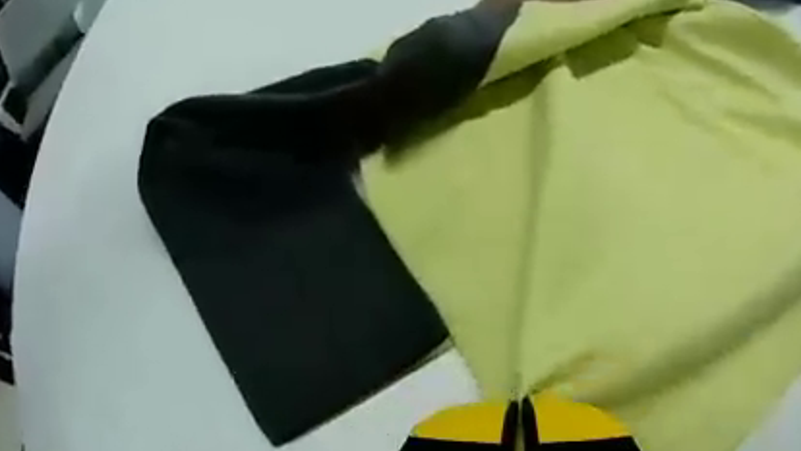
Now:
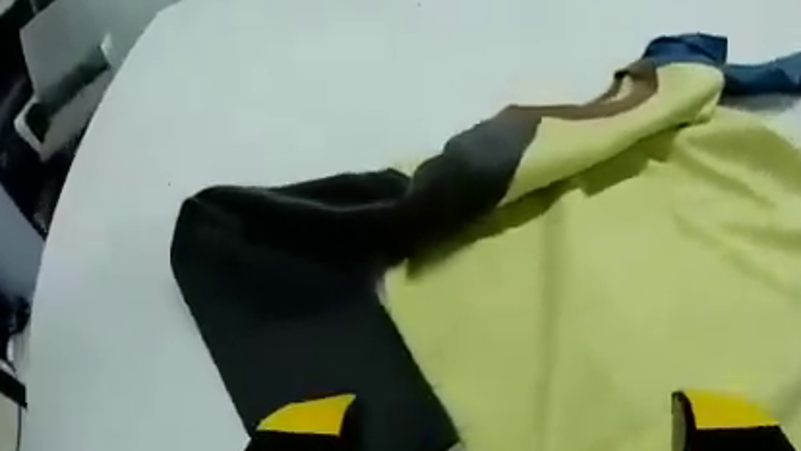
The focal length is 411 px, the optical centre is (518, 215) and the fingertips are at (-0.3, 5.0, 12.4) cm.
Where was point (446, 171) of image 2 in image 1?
[422, 51]
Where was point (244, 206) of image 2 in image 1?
[212, 112]
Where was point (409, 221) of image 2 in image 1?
[383, 104]
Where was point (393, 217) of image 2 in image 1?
[366, 97]
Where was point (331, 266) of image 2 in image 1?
[304, 160]
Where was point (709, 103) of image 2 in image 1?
out of view
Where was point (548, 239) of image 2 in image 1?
[534, 119]
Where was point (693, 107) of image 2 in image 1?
out of view
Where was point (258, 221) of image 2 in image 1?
[226, 125]
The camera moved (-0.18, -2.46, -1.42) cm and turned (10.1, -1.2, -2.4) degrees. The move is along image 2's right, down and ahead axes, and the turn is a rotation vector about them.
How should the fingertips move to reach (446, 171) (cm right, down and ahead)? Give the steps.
Same point in image 1: (422, 51)
Lens distortion: too large to triangulate
Depth ≈ 19.8 cm
Right of the camera = (x - centre x) × depth / focal length = (446 - 518) × 19.8 / 411 = -3.5 cm
Down from the camera = (y - centre y) × depth / focal length = (171 - 215) × 19.8 / 411 = -2.1 cm
Offset = (right, down, depth) - fingertips = (-3.5, -2.1, 19.8) - (-0.3, 5.0, 12.4) = (-3.2, -7.1, 7.4) cm
Would closing now pinch that exact spot? no
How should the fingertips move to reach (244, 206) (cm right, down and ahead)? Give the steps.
Same point in image 1: (212, 112)
Lens distortion: too large to triangulate
Depth ≈ 18.7 cm
Right of the camera ≈ -14.9 cm
Down from the camera ≈ -0.5 cm
Offset = (right, down, depth) - fingertips = (-14.9, -0.5, 18.7) - (-0.3, 5.0, 12.4) = (-14.6, -5.5, 6.3) cm
Would closing now pinch that exact spot? no
